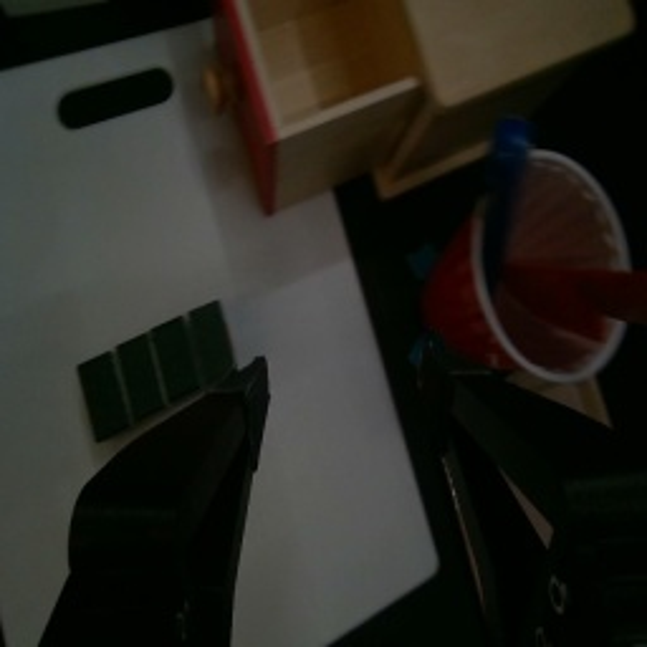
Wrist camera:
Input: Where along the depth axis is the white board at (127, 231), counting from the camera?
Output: Its depth is about 27 cm.
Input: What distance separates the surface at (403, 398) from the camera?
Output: Its depth is about 30 cm.
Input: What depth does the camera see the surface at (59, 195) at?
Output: Maybe 27 cm.
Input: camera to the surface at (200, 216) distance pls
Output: It's roughly 29 cm from the lens.
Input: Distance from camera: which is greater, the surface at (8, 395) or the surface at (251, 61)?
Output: That's the surface at (8, 395).
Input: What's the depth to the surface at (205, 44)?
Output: I'd say 30 cm.
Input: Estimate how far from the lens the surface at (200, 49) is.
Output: Looks like 30 cm.
